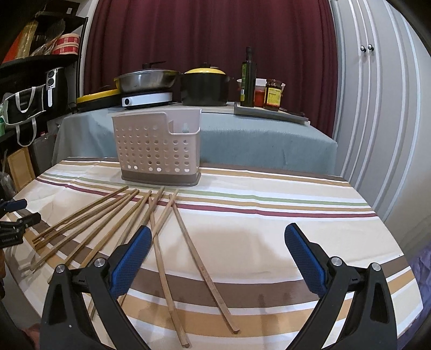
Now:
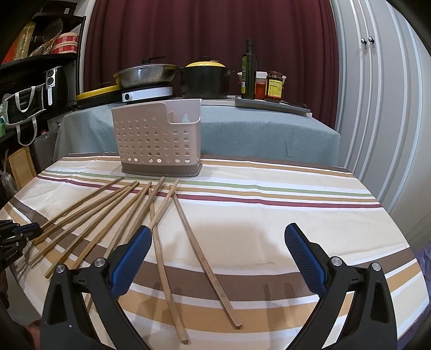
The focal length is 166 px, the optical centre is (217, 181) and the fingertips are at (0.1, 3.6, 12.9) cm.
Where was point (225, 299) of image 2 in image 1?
[223, 306]
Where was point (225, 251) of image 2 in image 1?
[223, 260]
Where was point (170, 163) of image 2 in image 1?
[170, 172]
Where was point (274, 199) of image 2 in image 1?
[271, 209]
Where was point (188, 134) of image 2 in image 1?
[188, 144]
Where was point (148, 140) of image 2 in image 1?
[148, 149]
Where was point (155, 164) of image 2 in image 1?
[155, 172]
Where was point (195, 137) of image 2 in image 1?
[194, 147]
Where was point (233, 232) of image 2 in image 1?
[231, 241]
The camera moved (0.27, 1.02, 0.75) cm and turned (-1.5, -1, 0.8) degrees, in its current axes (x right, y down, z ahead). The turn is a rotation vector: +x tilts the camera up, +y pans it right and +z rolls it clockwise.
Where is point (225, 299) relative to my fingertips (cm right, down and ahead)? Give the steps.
In image 1: (223, 306)
Lens distortion: too large to triangulate
Estimated depth ≈ 12.4 cm
Right of the camera ≈ 0.7 cm
Down from the camera ≈ 10.9 cm
Offset = (right, down, depth) - fingertips = (0.7, 10.9, 12.4) - (0.1, 3.6, 12.9) = (0.6, 7.3, -0.5) cm
Would closing now pinch that exact spot? no
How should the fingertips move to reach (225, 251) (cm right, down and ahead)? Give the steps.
In image 1: (223, 260)
Lens distortion: small
Without the rotation = (223, 260) rotated by (1.5, 1, -0.8) degrees = (227, 255)
Disparity in y = 255 - 251 = 4 px, too small to triangulate
Estimated depth ≈ 17.6 cm
Right of the camera ≈ 0.9 cm
Down from the camera ≈ 7.9 cm
Offset = (right, down, depth) - fingertips = (0.9, 7.9, 17.6) - (0.1, 3.6, 12.9) = (0.8, 4.3, 4.7) cm
Would closing now pinch that exact spot? no
